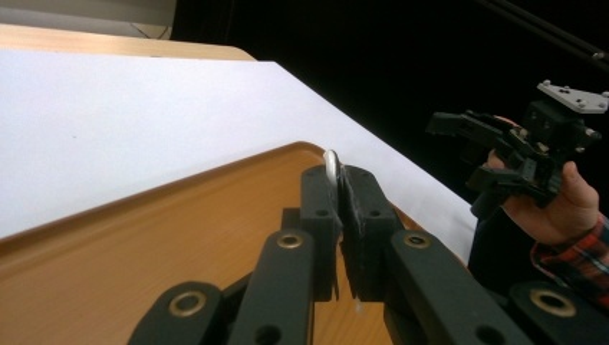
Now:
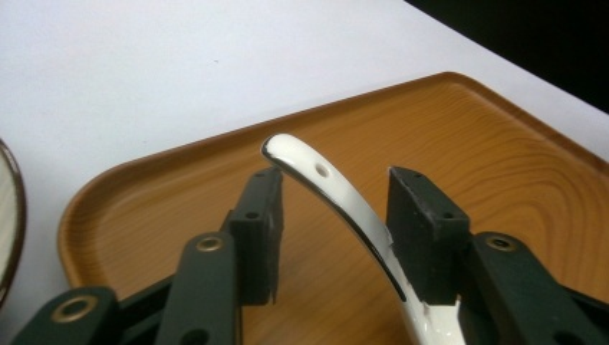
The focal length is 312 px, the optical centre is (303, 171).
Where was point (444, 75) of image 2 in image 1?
[295, 144]
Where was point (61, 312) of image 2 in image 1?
on the gripper
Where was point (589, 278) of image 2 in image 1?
[367, 309]
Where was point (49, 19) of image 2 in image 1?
out of view
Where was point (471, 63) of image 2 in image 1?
[327, 129]
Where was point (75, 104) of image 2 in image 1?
out of view
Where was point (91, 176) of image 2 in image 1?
out of view
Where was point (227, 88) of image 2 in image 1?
[84, 165]
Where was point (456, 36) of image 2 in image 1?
[320, 103]
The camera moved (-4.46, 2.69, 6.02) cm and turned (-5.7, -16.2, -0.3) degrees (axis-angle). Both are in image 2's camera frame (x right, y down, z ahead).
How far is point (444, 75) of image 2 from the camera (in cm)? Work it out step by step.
Match in image 1: (295, 144)
Lens distortion: small
Without the rotation = (295, 144) rotated by (5.7, 16.2, 0.3) degrees = (386, 111)
Shift in x = 386 - 444 = -58 px
Pixels from centre = 386 - 303 = 83 px
Depth = (focal length · move right - pixels from centre · move ahead) / shift = (312 · (-4.46) - 83 · 6.02) / (-58) = (-1391.52 - 499.66) / (-58) = -1891.18 / (-58) = 32.6 cm
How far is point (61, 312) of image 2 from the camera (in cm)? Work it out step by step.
Match in image 1: it moves with the camera, so can't triangulate
Depth by eye ≈ 4.9 cm
